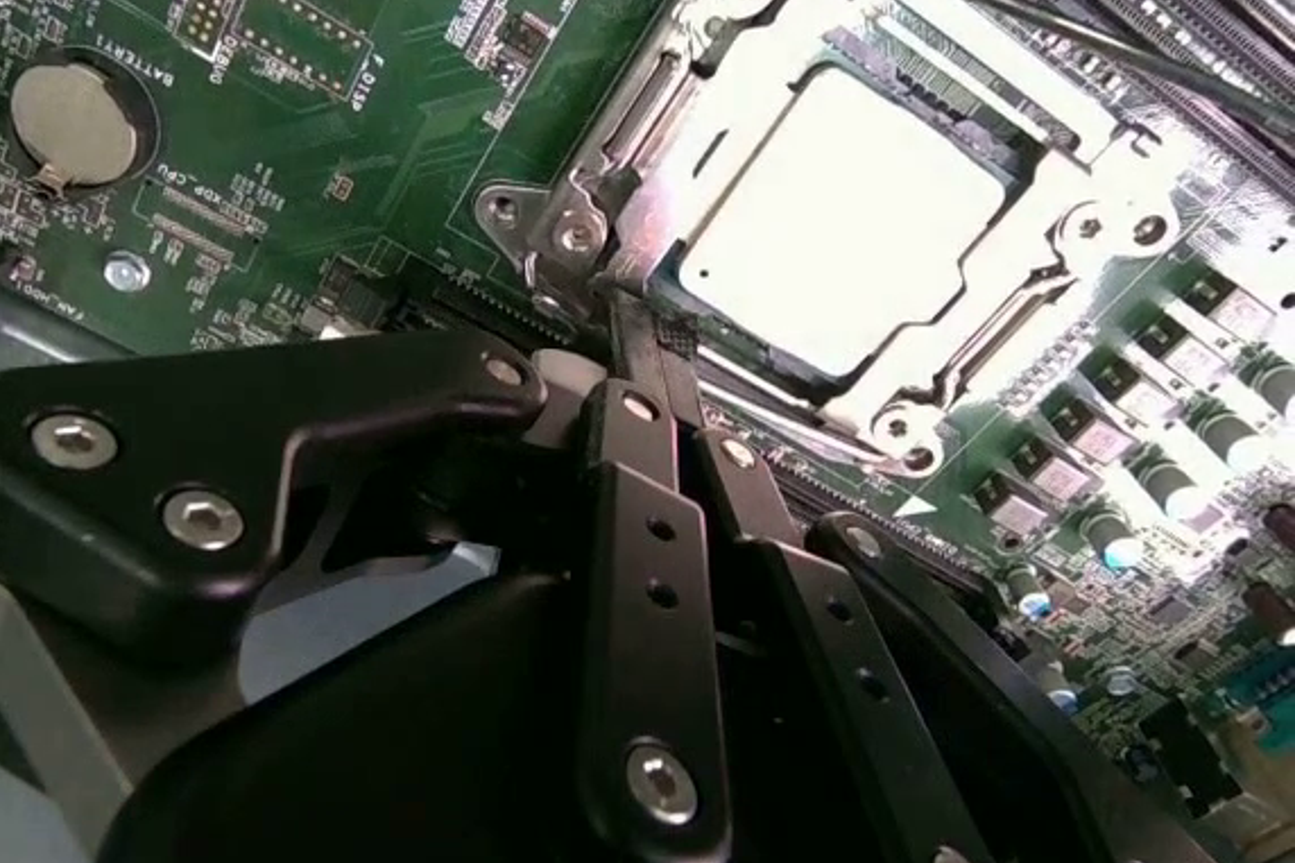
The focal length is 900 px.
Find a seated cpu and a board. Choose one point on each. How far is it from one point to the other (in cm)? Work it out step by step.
Seated cpu: pixel (843, 223), depth ~ 14.4 cm
Board: pixel (410, 64), depth ~ 14.2 cm
Offset across the image ~ 7.4 cm
Depth offset = 14.4 - 14.2 = 0.2 cm
Distance = sqrt(offset across the image**2 + depth offset**2) = sqrt(7.4**2 + 0.2**2) = 7.4 cm
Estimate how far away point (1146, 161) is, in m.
0.143
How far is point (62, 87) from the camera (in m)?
0.139
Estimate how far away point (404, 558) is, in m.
0.107
